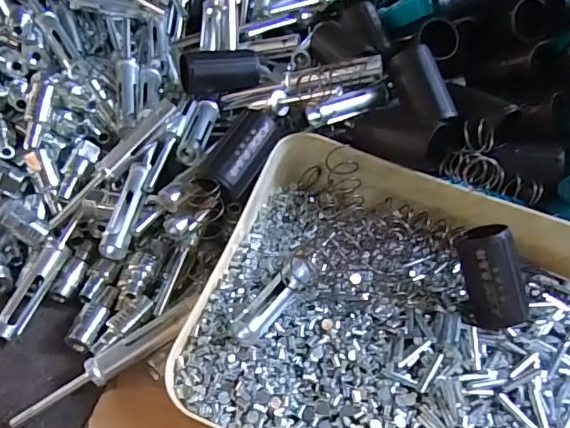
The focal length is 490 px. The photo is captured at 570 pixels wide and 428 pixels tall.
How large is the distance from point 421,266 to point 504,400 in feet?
0.36

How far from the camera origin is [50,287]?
0.35 meters

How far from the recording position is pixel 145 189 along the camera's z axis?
34.6cm

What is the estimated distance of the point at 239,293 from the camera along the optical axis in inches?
12.50

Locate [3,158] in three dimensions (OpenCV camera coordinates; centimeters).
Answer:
(-22.2, -4.4, 37.9)

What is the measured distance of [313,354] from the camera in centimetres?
30.1

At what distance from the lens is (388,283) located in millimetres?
351

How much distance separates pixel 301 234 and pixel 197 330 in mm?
114

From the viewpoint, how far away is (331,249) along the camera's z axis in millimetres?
366

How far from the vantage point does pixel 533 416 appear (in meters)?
0.29

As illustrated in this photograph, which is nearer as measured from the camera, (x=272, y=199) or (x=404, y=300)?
(x=404, y=300)

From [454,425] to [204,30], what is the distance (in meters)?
0.38

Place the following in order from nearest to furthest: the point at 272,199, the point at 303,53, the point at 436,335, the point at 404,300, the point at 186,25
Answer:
the point at 436,335 → the point at 404,300 → the point at 272,199 → the point at 303,53 → the point at 186,25

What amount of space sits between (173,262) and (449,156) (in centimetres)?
21.4

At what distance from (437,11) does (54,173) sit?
1.088ft

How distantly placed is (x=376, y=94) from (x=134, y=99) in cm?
19.3

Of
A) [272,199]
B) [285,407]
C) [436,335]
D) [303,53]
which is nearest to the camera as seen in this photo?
[285,407]

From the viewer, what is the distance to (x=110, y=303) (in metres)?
0.35

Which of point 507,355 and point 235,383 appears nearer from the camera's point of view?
point 235,383

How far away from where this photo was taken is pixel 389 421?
0.28 meters

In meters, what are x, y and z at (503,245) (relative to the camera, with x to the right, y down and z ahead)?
(0.135, 0.020, 0.310)

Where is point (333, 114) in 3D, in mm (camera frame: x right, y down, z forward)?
(36, -74, 373)

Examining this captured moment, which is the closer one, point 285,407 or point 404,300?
point 285,407
